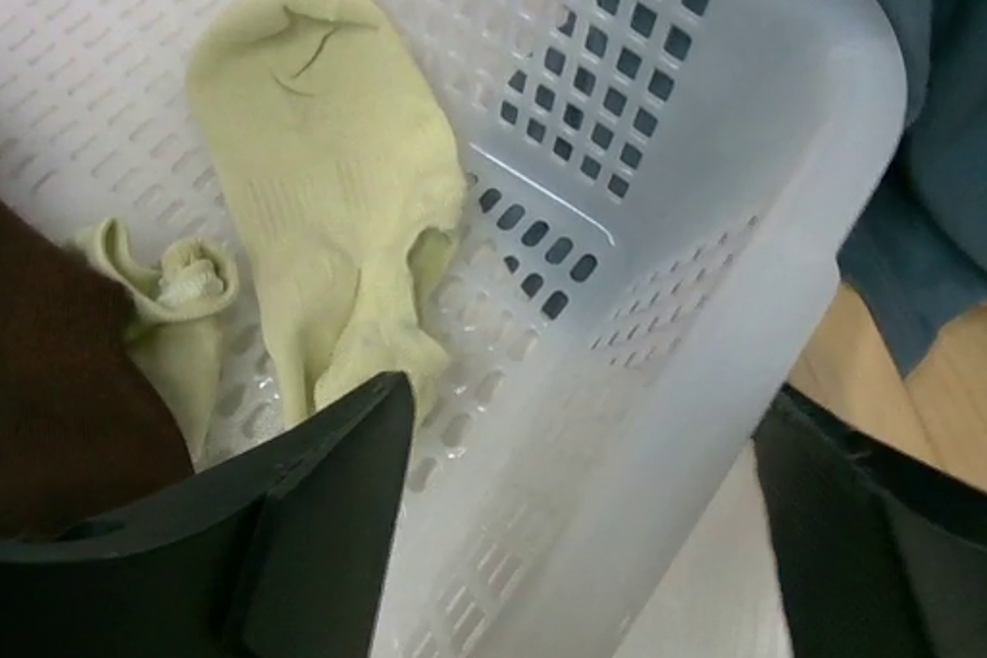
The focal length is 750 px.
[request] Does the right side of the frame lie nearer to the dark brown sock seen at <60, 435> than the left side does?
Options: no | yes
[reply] no
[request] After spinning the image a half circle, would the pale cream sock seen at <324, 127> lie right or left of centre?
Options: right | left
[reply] right
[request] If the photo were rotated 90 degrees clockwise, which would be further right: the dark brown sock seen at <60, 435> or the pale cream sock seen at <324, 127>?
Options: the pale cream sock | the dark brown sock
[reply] the pale cream sock
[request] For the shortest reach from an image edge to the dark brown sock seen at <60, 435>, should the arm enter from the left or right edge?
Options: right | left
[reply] left
